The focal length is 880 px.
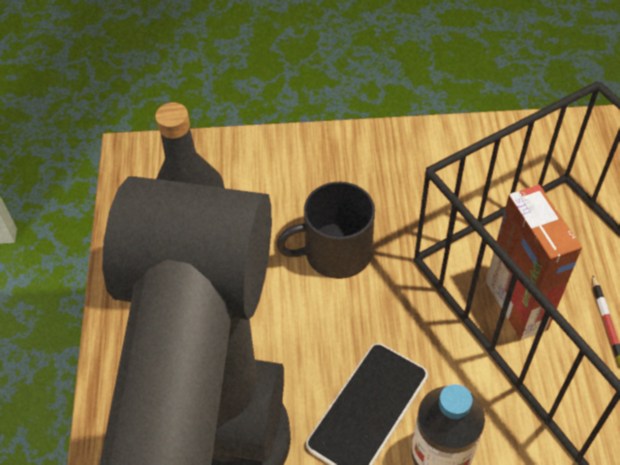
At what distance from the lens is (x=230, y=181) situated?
1168mm

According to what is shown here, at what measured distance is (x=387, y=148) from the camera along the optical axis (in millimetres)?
1194

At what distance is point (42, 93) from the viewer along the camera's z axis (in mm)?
2446

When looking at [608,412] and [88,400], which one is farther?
[88,400]

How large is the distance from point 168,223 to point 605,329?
2.005 ft

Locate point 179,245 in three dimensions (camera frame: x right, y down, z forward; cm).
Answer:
(-9.2, 0.9, 62.5)

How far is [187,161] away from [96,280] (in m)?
0.29

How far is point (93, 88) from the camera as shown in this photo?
2.45 meters

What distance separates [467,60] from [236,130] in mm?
1415

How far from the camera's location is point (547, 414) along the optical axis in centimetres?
96.1

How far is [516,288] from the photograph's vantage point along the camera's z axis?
986 mm

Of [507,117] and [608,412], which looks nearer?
[608,412]

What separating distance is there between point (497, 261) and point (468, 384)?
0.14 m

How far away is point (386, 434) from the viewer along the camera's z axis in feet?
3.13

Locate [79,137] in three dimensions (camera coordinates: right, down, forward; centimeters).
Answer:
(-61.3, -25.4, 235.1)

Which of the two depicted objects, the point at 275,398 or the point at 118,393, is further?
the point at 275,398

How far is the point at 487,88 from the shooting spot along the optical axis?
2417mm
